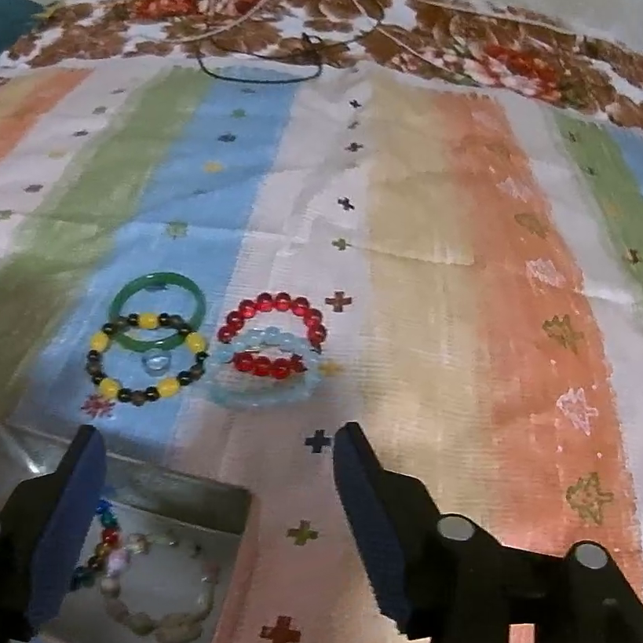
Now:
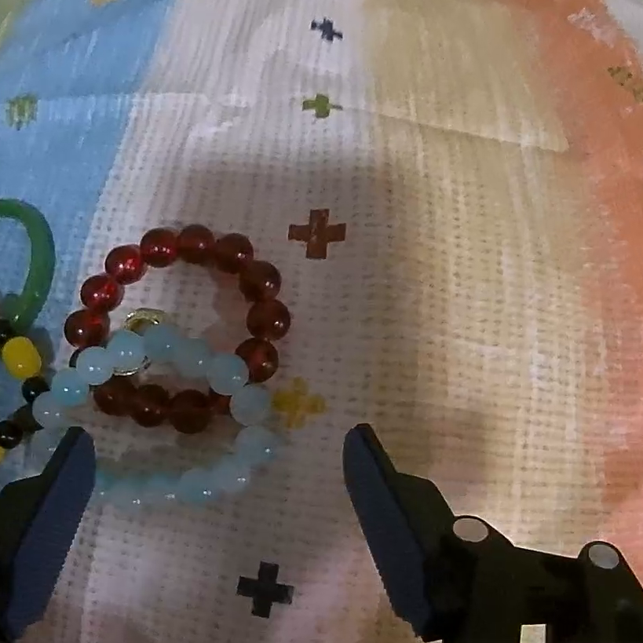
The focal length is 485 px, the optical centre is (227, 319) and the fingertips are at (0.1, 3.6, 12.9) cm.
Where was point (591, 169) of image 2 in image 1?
[486, 272]
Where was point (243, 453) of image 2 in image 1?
[304, 388]
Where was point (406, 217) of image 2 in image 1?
[380, 296]
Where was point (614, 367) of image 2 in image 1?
[494, 363]
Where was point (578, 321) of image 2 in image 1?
[472, 342]
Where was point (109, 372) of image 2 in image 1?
[245, 347]
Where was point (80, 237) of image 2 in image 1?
[220, 296]
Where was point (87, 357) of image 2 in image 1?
[232, 342]
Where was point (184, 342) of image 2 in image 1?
[281, 334]
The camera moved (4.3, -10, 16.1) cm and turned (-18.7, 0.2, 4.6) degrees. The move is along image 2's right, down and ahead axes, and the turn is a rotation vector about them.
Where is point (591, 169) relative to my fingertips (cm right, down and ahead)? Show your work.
Same point in image 1: (486, 272)
Lens distortion: too large to triangulate
Estimated depth ≈ 16.3 cm
Right of the camera ≈ 16.3 cm
Down from the camera ≈ -6.7 cm
From the fingertips = (right, down, depth) − fingertips = (16.3, -6.7, 16.3) − (0.1, 3.6, 12.9) = (16.2, -10.3, 3.4) cm
Between the fingers? no
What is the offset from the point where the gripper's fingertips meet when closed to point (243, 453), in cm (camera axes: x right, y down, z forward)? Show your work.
Same point in image 1: (304, 388)
Lens distortion: small
Corrected for the turn = (304, 388) rotated by (18.7, -0.2, -4.6) degrees = (302, 222)
Shift in y = 222 − 453 = -231 px
Pixels from centre = 222 − 319 = -97 px
Depth = (focal length × move down − pixels from centre × move ahead) / shift = (485 × (-10) − (-97) × 16.1) / (-231) = (-4850 − (-1561.7)) / (-231) = -3288.3 / (-231) = 14.2 cm
Right of the camera = (x − centre x) × depth / focal length = (243 − 227) × 14.2 / 485 = 0.5 cm
Down from the camera = (y − centre y) × depth / focal length = (453 − 319) × 14.2 / 485 = 3.9 cm
From the fingertips = (right, down, depth) − fingertips = (0.5, 3.9, 14.2) − (0.1, 3.6, 12.9) = (0.4, 0.3, 1.3) cm
Between the fingers? maybe
